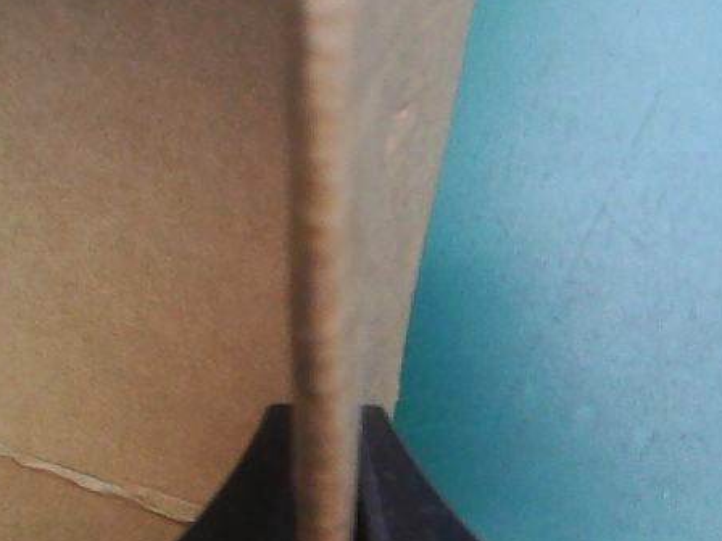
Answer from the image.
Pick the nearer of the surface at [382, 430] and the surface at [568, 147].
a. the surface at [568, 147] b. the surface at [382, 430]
b. the surface at [382, 430]
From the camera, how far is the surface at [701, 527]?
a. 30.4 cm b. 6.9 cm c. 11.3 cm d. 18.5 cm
a. 30.4 cm
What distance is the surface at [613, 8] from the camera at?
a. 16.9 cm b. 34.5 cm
b. 34.5 cm
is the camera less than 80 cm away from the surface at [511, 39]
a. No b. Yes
b. Yes
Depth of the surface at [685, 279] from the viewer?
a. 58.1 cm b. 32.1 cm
b. 32.1 cm
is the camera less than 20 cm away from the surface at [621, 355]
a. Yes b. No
b. No
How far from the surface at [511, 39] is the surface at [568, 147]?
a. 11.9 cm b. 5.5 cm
b. 5.5 cm
